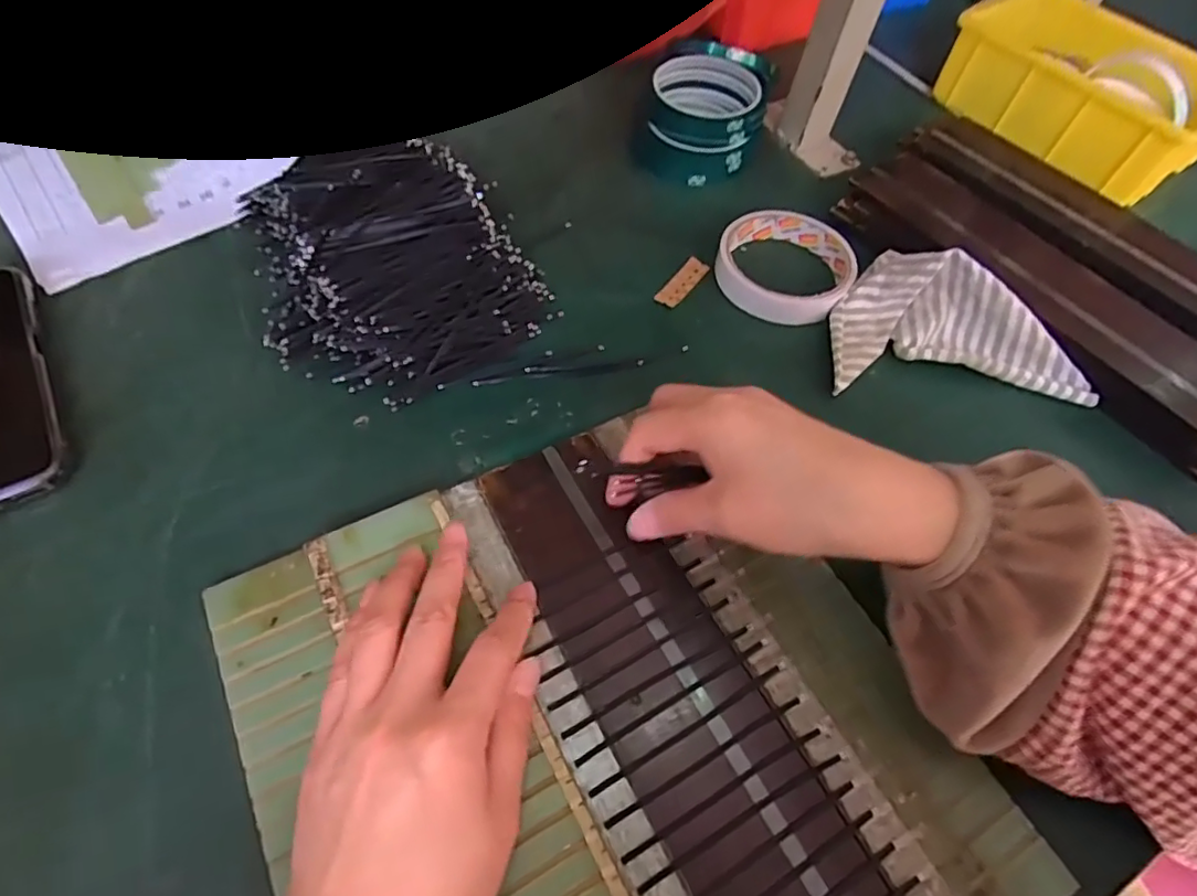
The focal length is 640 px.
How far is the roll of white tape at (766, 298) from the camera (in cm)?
42.2
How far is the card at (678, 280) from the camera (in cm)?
42.1
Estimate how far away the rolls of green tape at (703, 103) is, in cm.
49.1
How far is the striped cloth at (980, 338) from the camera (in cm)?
39.2
